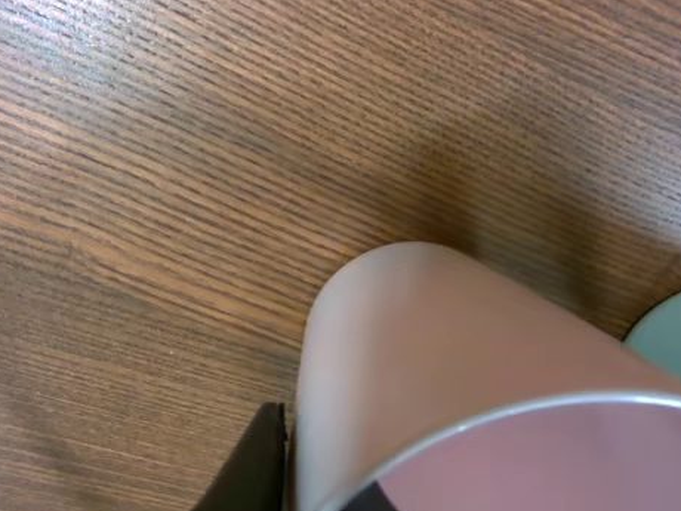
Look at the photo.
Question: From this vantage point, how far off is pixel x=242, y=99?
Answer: 0.119 m.

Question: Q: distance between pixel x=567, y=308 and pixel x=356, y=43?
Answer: 0.102 m.

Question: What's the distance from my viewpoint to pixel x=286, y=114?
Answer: 0.122 m.

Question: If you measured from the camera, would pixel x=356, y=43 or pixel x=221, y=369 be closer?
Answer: Pixel x=356, y=43.

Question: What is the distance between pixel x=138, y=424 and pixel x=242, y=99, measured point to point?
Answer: 0.104 m.

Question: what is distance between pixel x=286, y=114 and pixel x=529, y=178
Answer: 0.070 m.

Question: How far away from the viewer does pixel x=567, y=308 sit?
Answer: 0.154 m.

